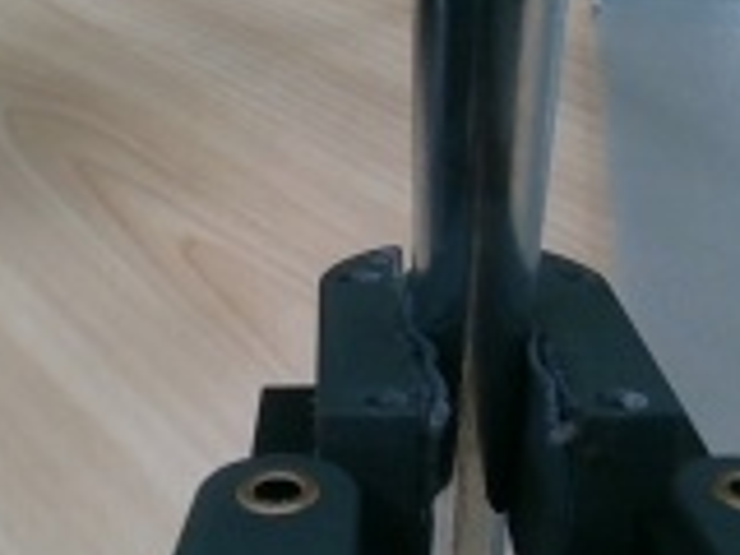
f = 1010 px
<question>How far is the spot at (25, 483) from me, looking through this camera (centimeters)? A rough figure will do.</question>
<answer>19</answer>
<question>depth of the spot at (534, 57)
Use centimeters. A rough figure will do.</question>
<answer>7</answer>
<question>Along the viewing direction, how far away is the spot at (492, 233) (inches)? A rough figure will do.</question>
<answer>3</answer>
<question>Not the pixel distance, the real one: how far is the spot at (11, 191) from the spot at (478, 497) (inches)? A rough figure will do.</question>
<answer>8</answer>
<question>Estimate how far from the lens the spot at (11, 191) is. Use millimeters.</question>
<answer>265</answer>
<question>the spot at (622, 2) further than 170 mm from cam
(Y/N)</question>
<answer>Y</answer>
